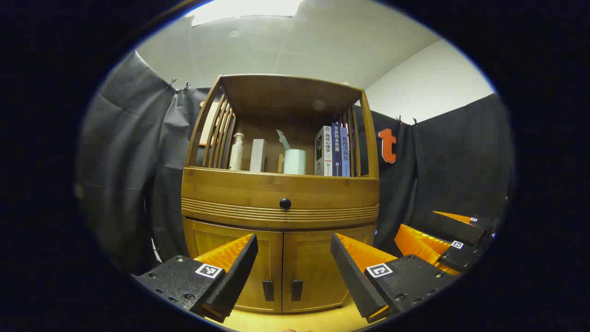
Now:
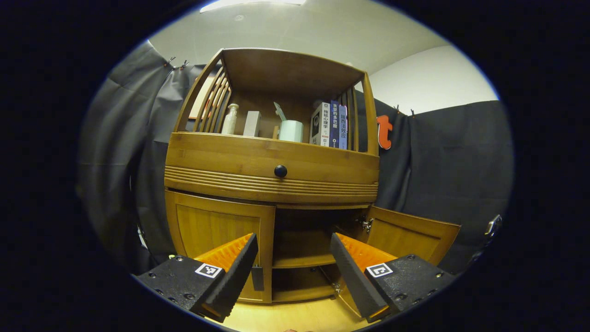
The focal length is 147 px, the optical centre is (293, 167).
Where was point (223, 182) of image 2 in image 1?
[234, 213]
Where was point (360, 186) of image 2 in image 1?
[360, 210]
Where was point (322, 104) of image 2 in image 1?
[324, 127]
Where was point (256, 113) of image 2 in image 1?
[261, 141]
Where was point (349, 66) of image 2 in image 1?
[346, 85]
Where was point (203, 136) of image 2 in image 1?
[214, 172]
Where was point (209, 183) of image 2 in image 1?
[223, 213]
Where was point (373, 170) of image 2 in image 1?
[373, 193]
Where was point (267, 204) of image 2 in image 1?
[275, 231]
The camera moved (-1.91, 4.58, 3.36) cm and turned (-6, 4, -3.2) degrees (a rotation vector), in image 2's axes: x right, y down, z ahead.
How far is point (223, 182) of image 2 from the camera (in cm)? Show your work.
In image 1: (234, 213)
Lens distortion: too large to triangulate
Estimated depth ≈ 28.0 cm
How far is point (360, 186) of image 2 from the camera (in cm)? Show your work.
In image 1: (360, 210)
Lens distortion: too large to triangulate
Estimated depth ≈ 33.9 cm
